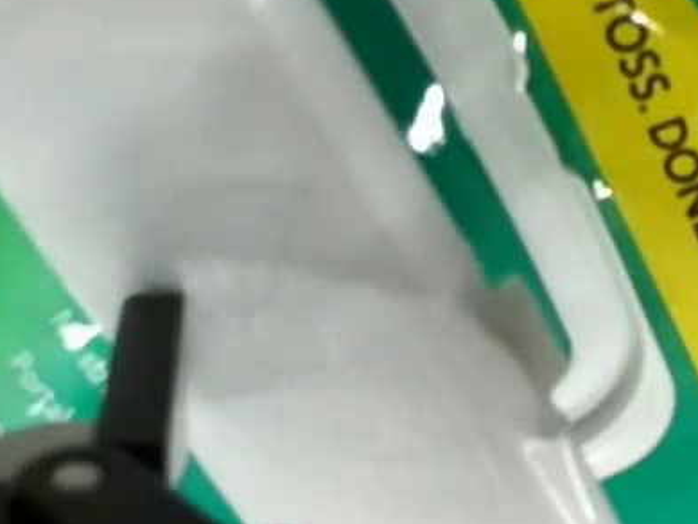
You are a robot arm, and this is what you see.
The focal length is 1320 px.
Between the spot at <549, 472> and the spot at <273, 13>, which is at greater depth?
The spot at <549, 472>.
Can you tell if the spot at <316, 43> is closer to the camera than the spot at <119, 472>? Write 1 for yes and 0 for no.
0
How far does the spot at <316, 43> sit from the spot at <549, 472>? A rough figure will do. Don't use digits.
Seven centimetres.
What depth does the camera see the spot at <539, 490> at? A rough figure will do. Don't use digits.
Nineteen centimetres.
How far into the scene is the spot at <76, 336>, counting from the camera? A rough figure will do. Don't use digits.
Eighteen centimetres.
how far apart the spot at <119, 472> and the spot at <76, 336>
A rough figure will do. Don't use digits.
Six centimetres.
